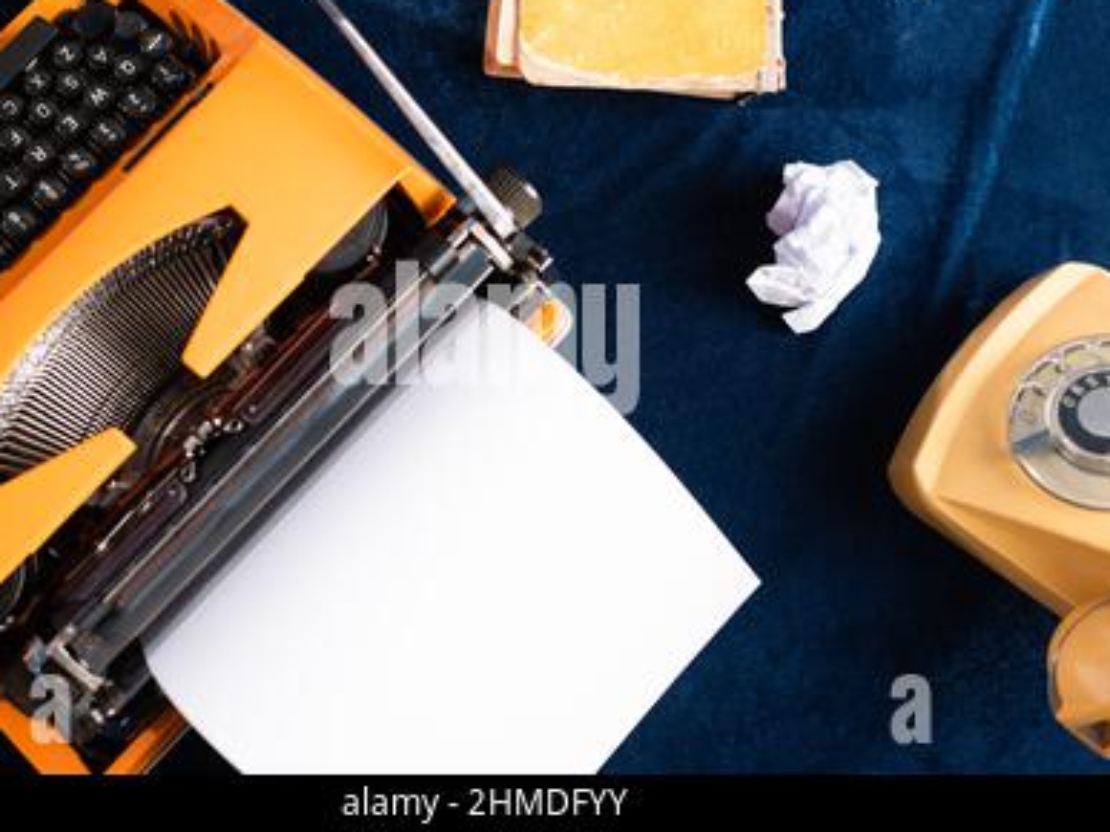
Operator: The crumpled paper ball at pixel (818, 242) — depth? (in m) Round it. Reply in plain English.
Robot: Around 1.4 metres.
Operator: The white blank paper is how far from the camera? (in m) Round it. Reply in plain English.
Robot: The camera is 1.1 metres from the white blank paper.
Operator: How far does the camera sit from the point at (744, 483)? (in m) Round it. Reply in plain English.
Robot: I'd estimate 1.4 metres.
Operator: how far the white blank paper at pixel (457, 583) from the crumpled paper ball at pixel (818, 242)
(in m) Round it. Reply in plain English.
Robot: They're about 0.3 metres apart.
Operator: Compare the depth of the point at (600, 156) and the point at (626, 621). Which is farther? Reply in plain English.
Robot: It would be the point at (600, 156).
